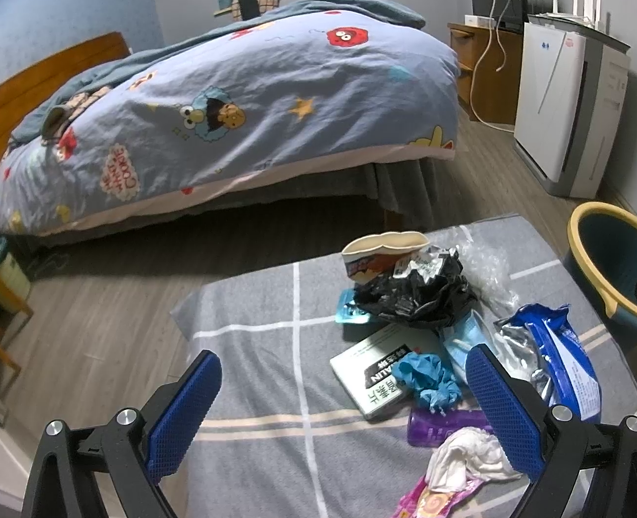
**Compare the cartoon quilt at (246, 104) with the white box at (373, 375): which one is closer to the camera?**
the white box

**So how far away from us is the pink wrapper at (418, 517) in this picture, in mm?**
~169 mm

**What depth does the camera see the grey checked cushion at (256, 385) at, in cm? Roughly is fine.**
~30 cm

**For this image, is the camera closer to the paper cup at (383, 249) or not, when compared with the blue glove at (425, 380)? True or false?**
false

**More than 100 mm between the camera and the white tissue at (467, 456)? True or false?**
true

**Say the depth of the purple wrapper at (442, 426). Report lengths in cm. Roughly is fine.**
~21 cm

